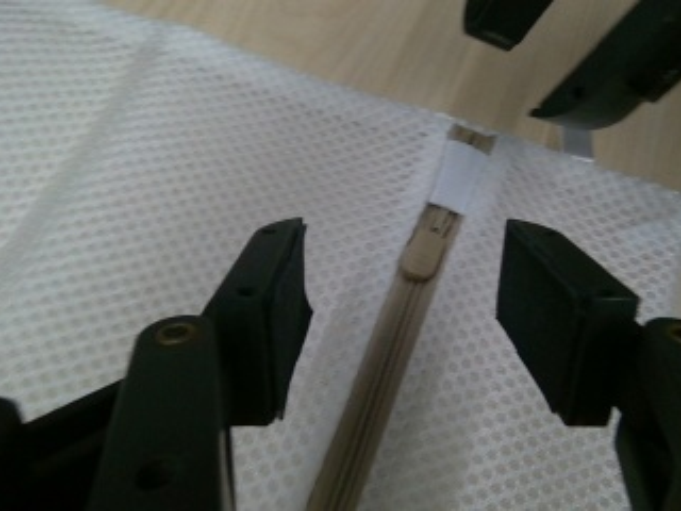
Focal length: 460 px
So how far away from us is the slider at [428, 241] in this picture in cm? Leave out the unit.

14.9

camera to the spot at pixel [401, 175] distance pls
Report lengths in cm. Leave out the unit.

15.8

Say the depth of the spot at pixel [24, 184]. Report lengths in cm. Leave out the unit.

15.3

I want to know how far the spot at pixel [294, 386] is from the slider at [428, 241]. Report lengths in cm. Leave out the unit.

6.1

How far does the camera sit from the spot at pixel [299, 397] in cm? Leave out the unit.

13.2

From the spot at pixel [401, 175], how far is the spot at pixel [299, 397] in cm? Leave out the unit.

7.9

